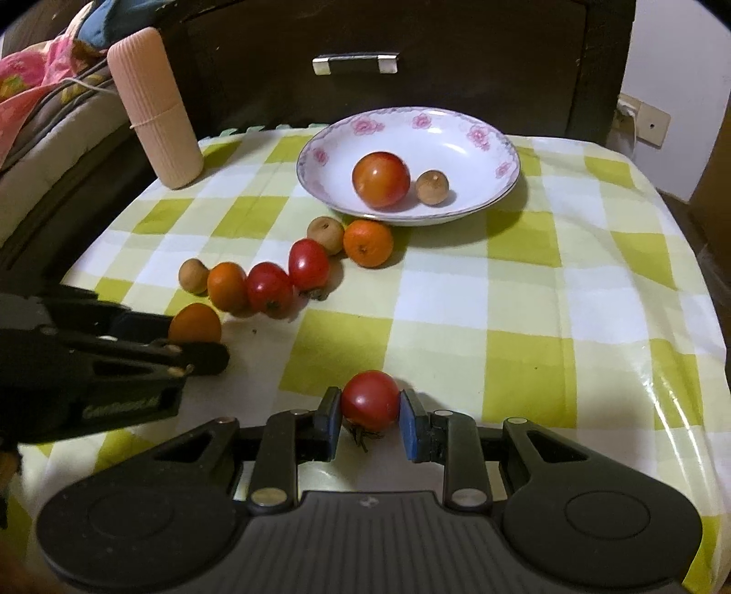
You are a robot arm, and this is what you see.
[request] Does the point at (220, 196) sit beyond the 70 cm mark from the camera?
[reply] No.
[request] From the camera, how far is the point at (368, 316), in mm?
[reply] 213 mm.
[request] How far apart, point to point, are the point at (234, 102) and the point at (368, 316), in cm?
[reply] 37 cm.
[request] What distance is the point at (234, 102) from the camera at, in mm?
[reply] 361 mm.
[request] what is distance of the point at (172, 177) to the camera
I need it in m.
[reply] 0.31 m.
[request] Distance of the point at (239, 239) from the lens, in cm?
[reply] 26 cm.
